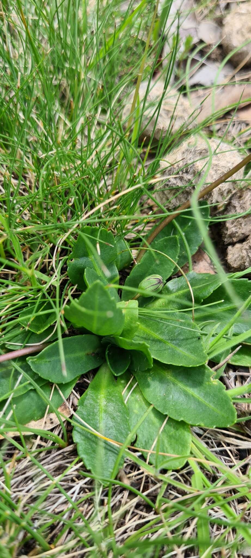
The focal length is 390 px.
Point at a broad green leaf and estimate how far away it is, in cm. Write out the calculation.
Pixel: (103, 421)
Edges: (98, 475), (106, 364)
Size in the image = √((106 − 98)² + (475 − 364)²) = 111 px
True size ≈ 5.2 cm
Distance from the camera = focal length × true size / size in the image = 390 × 5.2 / 111 = 18.3 cm
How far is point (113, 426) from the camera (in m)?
0.183
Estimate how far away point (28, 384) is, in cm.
18.5
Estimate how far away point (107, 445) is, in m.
0.177
